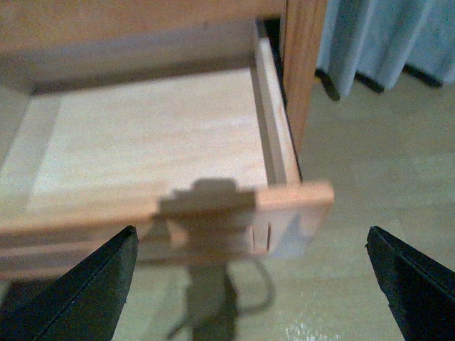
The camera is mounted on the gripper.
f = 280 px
The along-axis distance from the fingertips to the drawer at [143, 142] works out to 253 millimeters.
Compared with the fingertips, the drawer at [143, 142] sits off to the side by 116 millimeters left.
